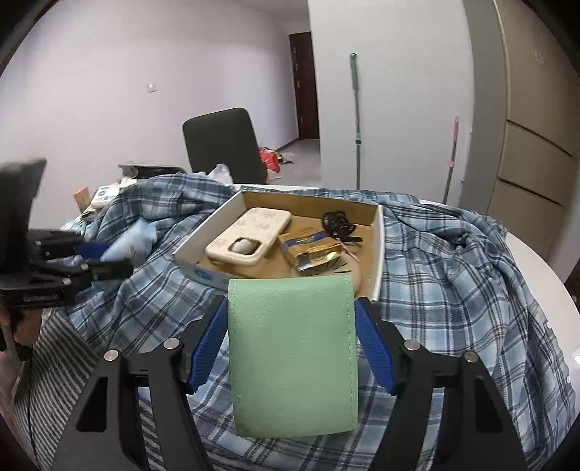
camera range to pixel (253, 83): 2.385 meters
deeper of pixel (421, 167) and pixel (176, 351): Pixel (421, 167)
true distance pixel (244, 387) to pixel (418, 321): 0.192 meters
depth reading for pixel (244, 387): 0.093 meters
